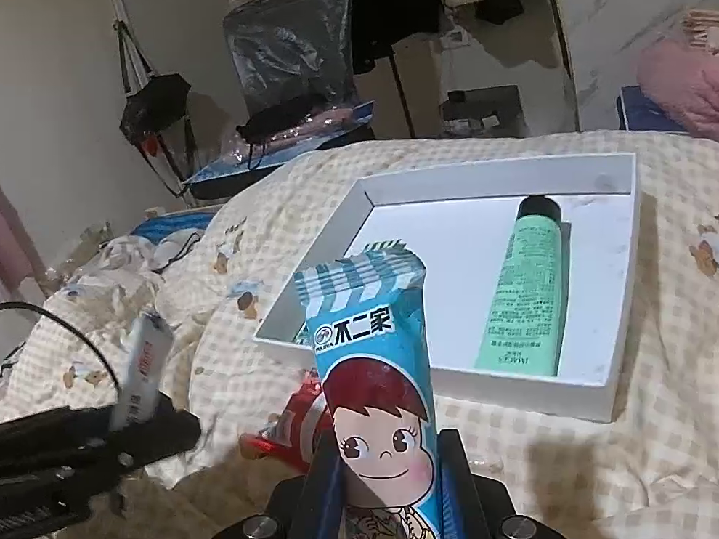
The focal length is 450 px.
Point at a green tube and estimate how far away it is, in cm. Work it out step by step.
Position in the image: (525, 295)
Opposite edges: (498, 279), (567, 297)
Span in the image = √((567 − 498)² + (297 − 279)²) = 71 px
Actual span ≈ 4.5 cm
Distance = focal length × actual span ÷ span in the image = 450 × 4.5 ÷ 71 = 28.5 cm
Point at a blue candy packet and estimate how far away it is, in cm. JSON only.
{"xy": [387, 434], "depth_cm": 10.5}
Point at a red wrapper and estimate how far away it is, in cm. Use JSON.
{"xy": [289, 419], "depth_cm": 26.3}
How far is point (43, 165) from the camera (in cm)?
116.2
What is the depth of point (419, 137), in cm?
187.1
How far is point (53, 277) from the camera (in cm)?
125.2
